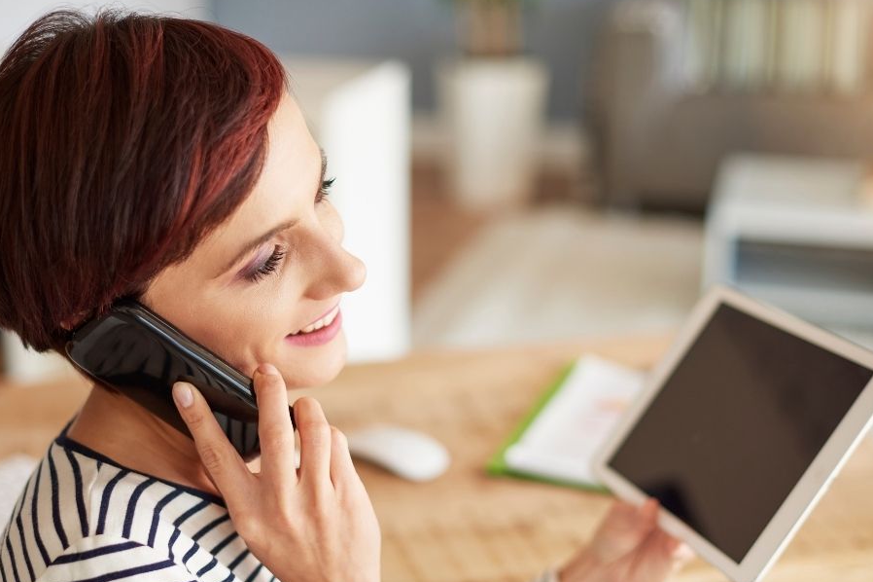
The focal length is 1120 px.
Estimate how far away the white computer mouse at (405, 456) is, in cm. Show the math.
Edges: (349, 434), (448, 467)
Real size ≈ 10.5 cm
Size in pixels = √((448 − 349)² + (467 − 434)²) = 104 px
Distance from the camera = focal length × real size / size in pixels = 1120 × 10.5 / 104 = 113.1 cm
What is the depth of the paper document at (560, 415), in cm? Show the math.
Edges: (592, 355), (541, 481)
Real size ≈ 14.6 cm
Size in pixels = √((592 − 541)² + (481 − 355)²) = 136 px
Distance from the camera = focal length × real size / size in pixels = 1120 × 14.6 / 136 = 120.2 cm
